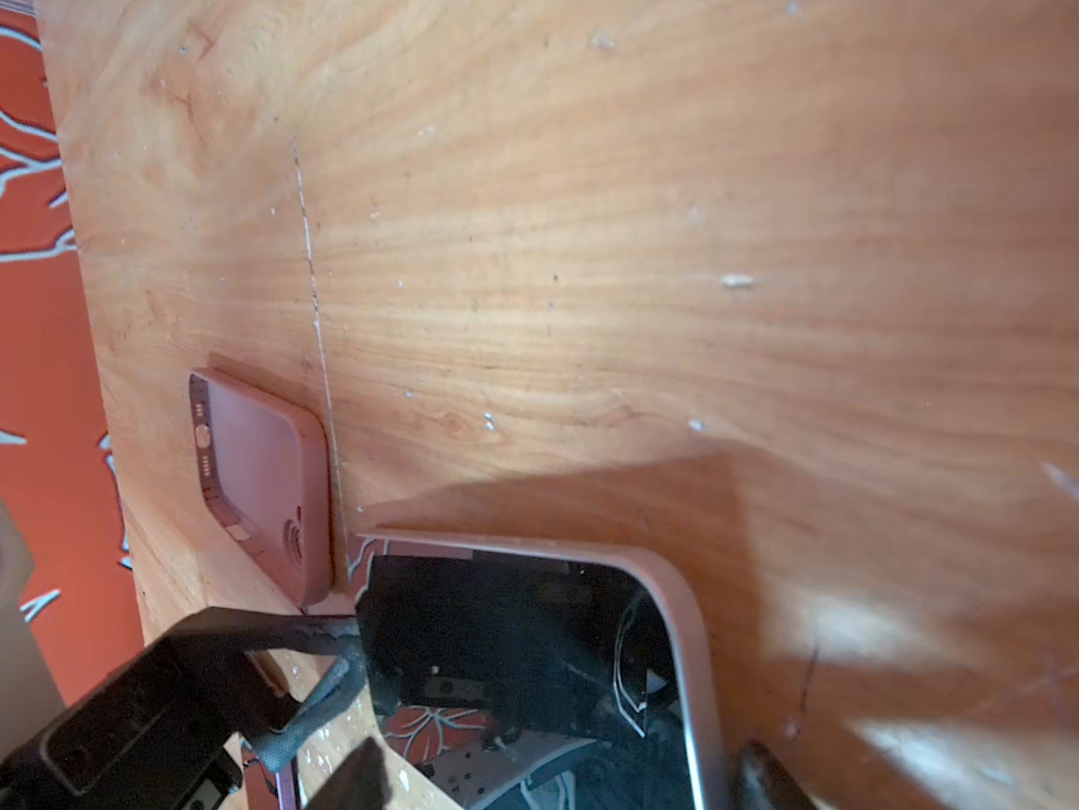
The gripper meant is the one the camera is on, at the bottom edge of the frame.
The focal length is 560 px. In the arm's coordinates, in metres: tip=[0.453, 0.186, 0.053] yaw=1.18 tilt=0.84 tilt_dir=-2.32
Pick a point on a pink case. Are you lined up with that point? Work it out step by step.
Pink case: pixel (260, 440)
Spot straight below the gripper: (617, 722)
Error right in the picture ≈ -0.217 m
Error up in the picture ≈ 0.023 m
Picture right, in the arm's axes = (cos(yaw), sin(yaw)) = (cos(1.18), sin(1.18)) = (0.381, 0.925)
Picture up, in the arm's axes = (-sin(yaw), cos(yaw)) = (-0.925, 0.381)
Move = error right × picture right + error up × picture up = -0.217 × (0.381, 0.925) + 0.023 × (-0.925, 0.381) = (-0.104, -0.192) m
Goal = tip + move = (0.453, 0.186) + (-0.104, -0.192) = (0.349, -0.006) m
Length of the move = √((-0.104)² + (-0.192)²) = 0.218 m
Lined up (within 0.02 m)? 0.218 ≥ 0.02, so no
